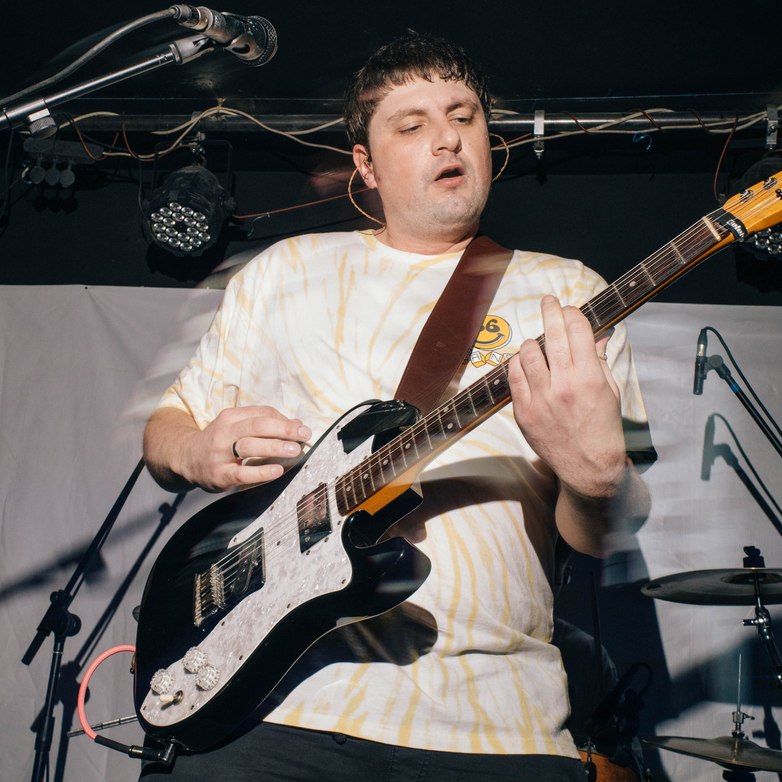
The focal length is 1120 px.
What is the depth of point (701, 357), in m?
2.450
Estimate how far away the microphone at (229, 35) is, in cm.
105.7
